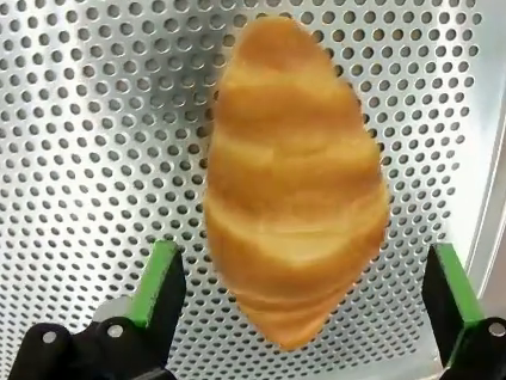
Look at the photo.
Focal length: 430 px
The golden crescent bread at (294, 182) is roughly 2.5 in across.
